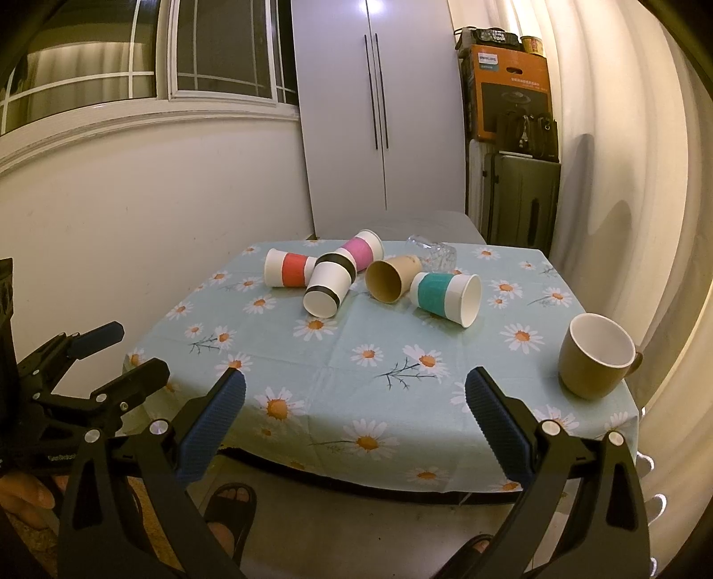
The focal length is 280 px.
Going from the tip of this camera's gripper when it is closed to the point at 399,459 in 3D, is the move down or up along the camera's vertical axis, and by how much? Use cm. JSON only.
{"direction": "down", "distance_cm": 13.8}

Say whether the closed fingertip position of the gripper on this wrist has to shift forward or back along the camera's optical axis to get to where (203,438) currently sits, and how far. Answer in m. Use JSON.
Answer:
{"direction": "back", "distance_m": 0.058}

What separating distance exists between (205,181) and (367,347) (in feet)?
3.043

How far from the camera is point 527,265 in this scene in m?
0.501

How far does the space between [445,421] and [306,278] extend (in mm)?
329

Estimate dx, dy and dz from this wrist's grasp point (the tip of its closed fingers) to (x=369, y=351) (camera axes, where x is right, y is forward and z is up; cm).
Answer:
(1.9, 21.4, -3.4)

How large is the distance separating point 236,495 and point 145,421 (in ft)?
0.939

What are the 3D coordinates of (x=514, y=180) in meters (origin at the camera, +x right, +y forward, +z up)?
(0.685, 0.938, 0.492)

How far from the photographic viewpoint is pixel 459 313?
1.091ft

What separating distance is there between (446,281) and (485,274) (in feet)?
0.614

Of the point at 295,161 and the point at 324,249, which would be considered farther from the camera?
the point at 295,161

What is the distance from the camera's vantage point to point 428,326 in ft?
1.223

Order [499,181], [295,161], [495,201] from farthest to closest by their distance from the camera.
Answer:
1. [295,161]
2. [495,201]
3. [499,181]

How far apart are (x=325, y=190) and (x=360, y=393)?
5.308ft

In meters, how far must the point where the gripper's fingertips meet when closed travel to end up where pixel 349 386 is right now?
0.179

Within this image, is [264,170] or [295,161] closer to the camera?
[264,170]

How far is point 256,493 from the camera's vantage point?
50.6 centimetres

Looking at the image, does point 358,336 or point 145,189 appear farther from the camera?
point 145,189

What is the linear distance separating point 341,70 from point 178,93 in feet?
3.458

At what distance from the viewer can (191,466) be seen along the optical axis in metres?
0.061

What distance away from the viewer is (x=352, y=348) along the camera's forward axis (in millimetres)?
351

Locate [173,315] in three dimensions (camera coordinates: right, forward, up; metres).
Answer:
(-0.359, 0.460, -0.039)

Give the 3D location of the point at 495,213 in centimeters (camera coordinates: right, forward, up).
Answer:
(64.5, 108.1, 37.6)

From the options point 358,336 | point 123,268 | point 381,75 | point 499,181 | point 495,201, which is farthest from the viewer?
point 381,75

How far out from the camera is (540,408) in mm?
226

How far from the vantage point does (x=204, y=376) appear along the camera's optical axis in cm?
32.0

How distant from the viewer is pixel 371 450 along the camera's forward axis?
10.01 inches
